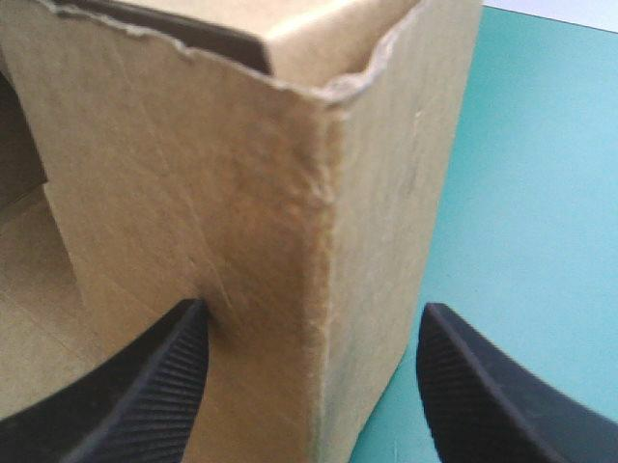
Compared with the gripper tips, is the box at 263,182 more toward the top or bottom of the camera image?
The box at 263,182 is closer to the top edge than the gripper tips.
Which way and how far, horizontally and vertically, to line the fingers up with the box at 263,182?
Shift it 0.9 cm to the left and 4.8 cm up.
